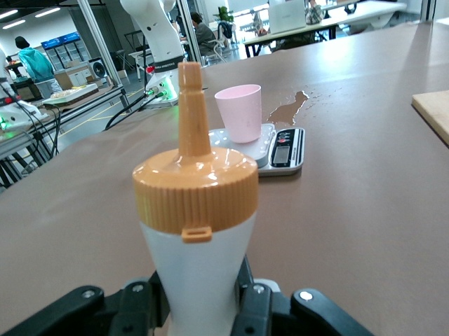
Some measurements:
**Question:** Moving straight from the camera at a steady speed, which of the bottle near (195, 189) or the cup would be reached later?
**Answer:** the cup

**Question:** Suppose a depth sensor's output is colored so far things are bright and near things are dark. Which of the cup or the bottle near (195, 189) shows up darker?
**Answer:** the bottle

